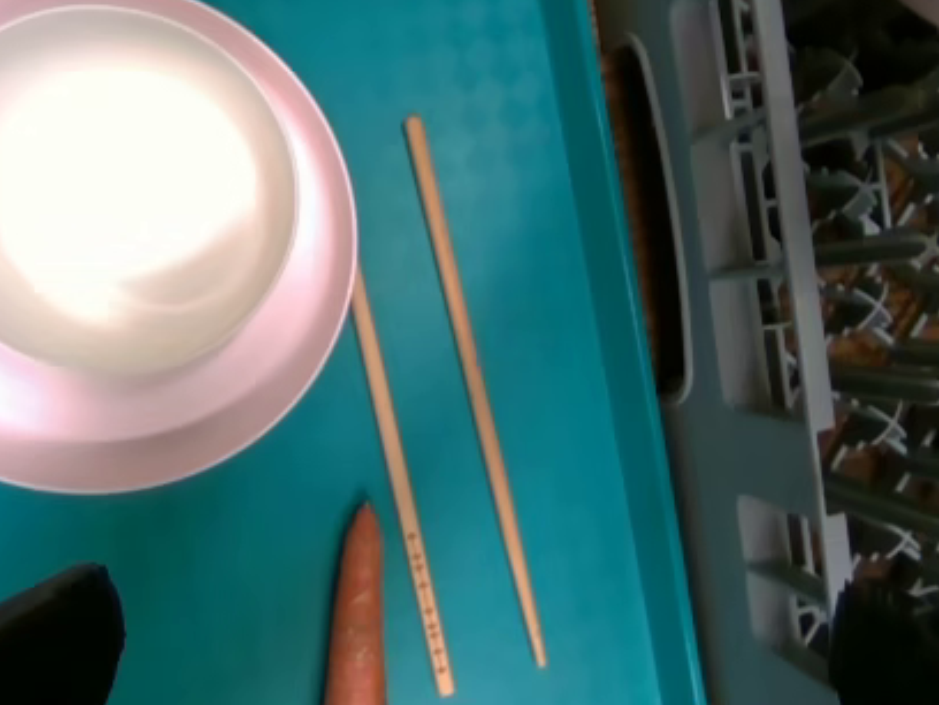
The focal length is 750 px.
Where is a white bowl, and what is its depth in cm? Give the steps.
Location: (100, 173)
Opposite edges: (20, 352), (182, 28)
Size in the image = sqrt((182 - 20)^2 + (352 - 28)^2) = 362 px
True size ≈ 13.5 cm
Distance from the camera = focal length * true size / size in the image = 750 * 13.5 / 362 = 28.0 cm
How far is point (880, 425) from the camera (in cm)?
33.0
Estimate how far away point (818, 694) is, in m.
0.263
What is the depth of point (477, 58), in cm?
31.3
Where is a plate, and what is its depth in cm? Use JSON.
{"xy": [44, 427], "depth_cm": 27.9}
